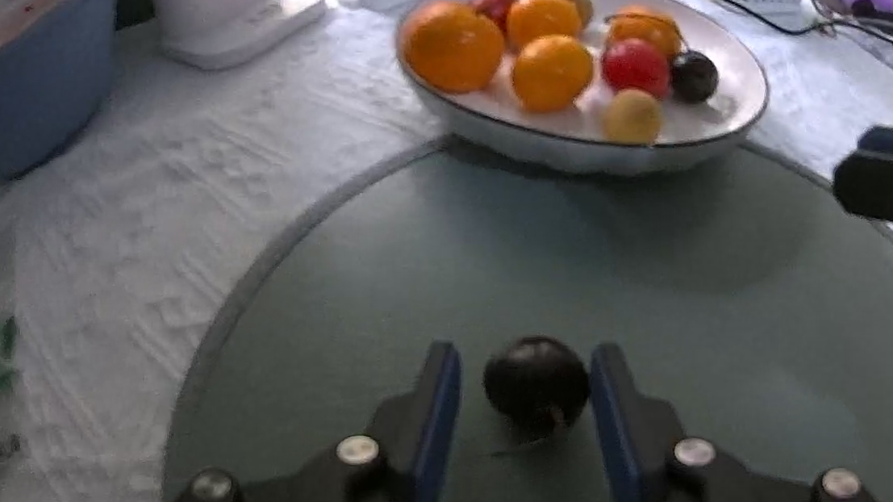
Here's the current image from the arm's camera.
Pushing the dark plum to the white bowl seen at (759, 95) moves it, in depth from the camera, farther
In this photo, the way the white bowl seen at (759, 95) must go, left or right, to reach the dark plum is left.
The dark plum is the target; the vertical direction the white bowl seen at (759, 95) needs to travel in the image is down.
